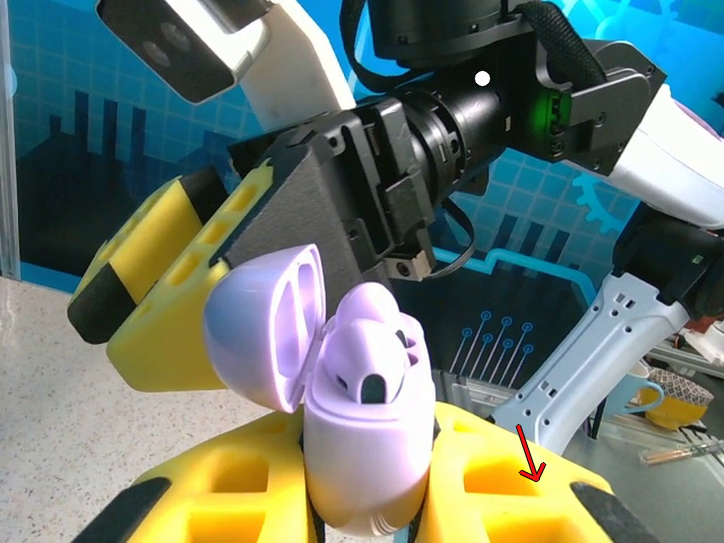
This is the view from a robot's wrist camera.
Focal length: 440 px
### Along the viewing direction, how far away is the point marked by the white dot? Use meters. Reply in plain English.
The camera is 0.204 m from the point marked by the white dot.

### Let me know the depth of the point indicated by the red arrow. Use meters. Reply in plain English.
Approximately 0.064 m.

